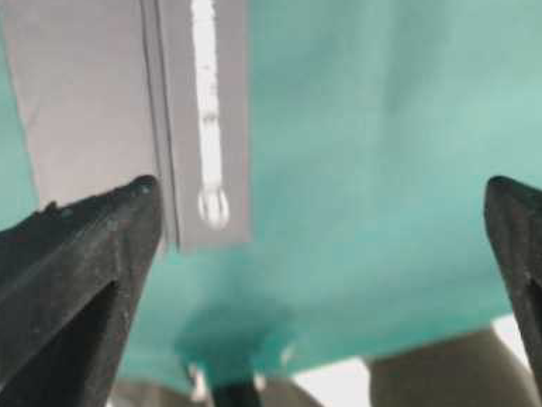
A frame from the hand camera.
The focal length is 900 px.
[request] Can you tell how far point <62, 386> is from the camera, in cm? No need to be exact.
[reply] 14 centimeters.
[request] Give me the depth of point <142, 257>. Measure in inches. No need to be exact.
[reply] 7 inches.
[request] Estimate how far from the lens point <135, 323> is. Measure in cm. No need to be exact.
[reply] 38 centimeters.
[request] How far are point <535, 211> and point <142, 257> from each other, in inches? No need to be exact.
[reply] 3 inches.
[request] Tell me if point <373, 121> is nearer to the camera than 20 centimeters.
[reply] Nope.
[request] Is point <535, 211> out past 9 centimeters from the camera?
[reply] Yep.
